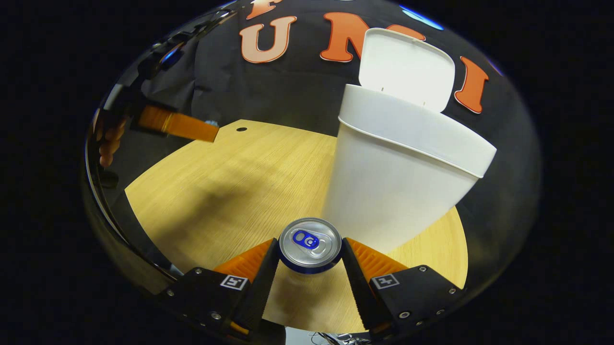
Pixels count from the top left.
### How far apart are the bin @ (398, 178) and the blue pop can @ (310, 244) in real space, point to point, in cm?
approximately 11.8 centimeters

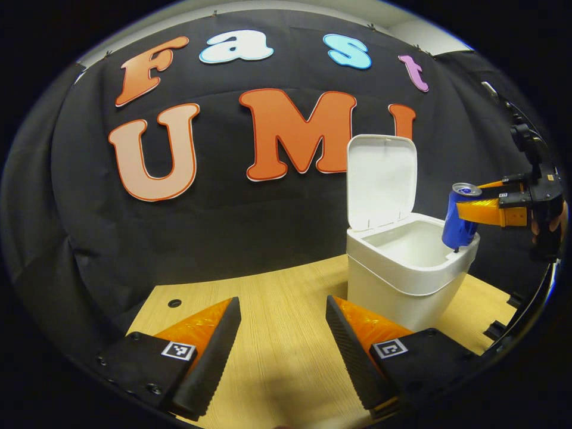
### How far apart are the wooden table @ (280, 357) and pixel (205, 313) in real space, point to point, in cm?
approximately 34.7 centimeters

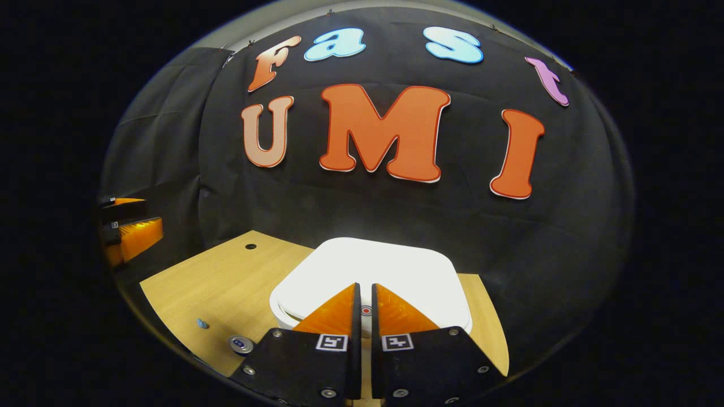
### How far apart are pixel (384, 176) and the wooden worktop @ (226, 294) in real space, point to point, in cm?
approximately 64.2 centimeters

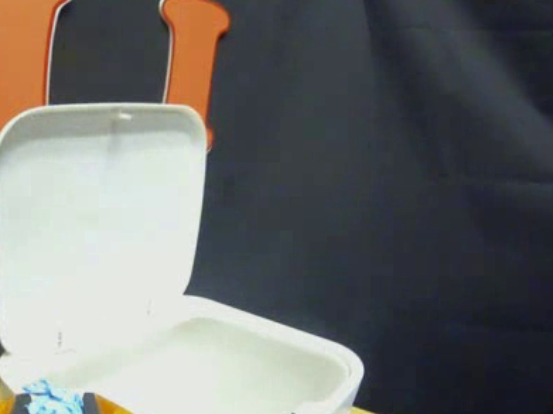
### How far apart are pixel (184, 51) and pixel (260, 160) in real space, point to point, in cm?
approximately 19.0 centimeters

